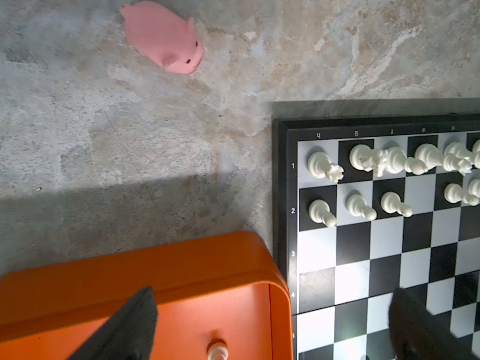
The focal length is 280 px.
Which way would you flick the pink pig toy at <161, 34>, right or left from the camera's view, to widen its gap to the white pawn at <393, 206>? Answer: Left
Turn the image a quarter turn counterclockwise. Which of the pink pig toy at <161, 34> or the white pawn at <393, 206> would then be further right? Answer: The white pawn
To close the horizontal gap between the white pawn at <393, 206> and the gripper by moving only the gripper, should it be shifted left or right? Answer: Right
